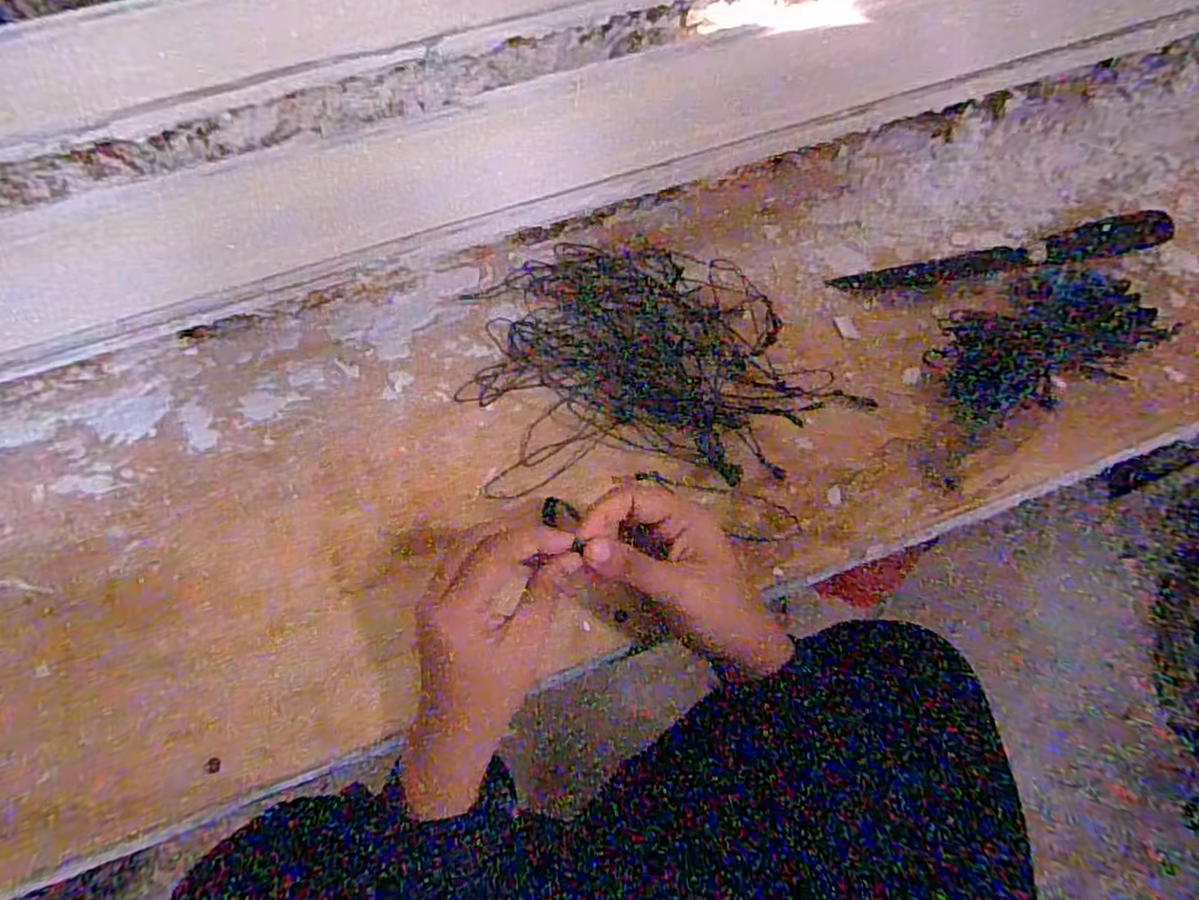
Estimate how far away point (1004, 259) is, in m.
0.483
